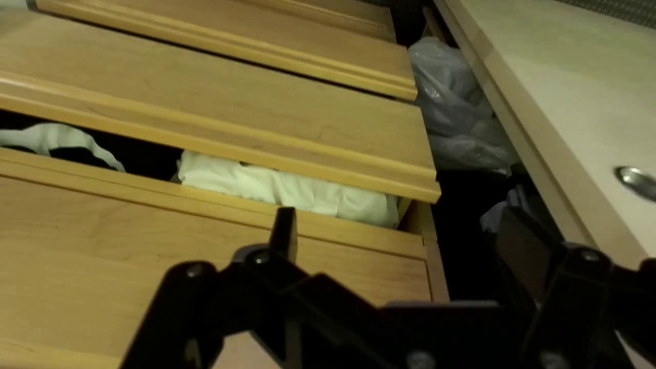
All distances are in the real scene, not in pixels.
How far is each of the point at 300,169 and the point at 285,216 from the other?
1.000 feet

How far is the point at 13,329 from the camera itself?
31.2cm

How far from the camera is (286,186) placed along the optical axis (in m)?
0.464

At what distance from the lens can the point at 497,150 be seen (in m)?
0.797

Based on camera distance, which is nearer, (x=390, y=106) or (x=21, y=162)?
(x=21, y=162)

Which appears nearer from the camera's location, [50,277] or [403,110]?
[50,277]

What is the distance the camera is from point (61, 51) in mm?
486

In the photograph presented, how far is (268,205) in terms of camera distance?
469mm

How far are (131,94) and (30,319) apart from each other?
0.859 feet

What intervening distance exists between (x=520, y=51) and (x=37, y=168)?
73.1 centimetres

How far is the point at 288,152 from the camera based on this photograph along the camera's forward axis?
45.2cm

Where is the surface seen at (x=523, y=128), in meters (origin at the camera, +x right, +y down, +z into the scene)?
(0.273, -0.080, 0.532)

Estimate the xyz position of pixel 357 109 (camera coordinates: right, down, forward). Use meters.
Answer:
(0.041, -0.112, 0.554)

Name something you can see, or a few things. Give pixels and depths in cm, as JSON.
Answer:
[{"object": "rail", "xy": [353, 231], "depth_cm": 46.8}]

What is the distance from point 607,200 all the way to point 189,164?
0.458 meters

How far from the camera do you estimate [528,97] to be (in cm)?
52.4

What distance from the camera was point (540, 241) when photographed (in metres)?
0.131
